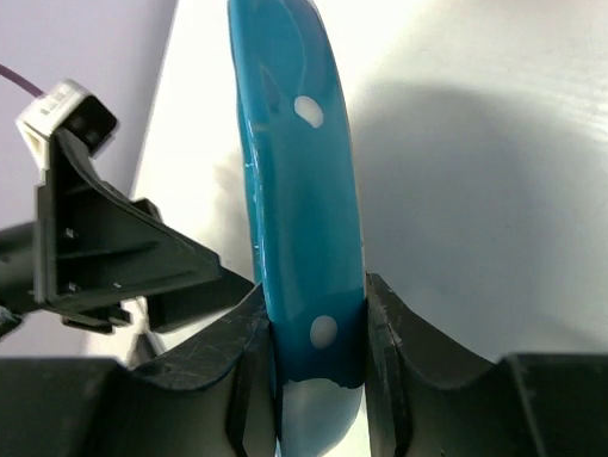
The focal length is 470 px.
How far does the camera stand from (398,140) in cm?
25.9

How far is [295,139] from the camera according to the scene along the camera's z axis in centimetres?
10.6

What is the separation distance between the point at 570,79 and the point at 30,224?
29.8cm

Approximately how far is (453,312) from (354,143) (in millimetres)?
120

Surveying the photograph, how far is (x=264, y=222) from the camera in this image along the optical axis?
0.347ft

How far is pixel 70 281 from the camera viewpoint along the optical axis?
0.247m

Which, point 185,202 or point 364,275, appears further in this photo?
point 185,202

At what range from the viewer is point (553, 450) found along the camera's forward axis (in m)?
0.029

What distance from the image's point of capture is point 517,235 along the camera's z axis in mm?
199

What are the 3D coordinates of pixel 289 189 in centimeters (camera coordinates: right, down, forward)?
(-0.3, -0.9, 10.5)

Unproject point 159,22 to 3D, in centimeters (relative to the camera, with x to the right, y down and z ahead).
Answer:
(-18.5, -26.5, 59.9)

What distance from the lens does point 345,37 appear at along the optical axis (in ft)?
0.993

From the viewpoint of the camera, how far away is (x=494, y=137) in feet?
0.692

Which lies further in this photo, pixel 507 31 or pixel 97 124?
pixel 97 124

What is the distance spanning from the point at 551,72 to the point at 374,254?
0.420 feet

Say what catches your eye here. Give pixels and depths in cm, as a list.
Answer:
- plate (296, 171): 10.6 cm

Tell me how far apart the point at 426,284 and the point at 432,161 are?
6.3 centimetres
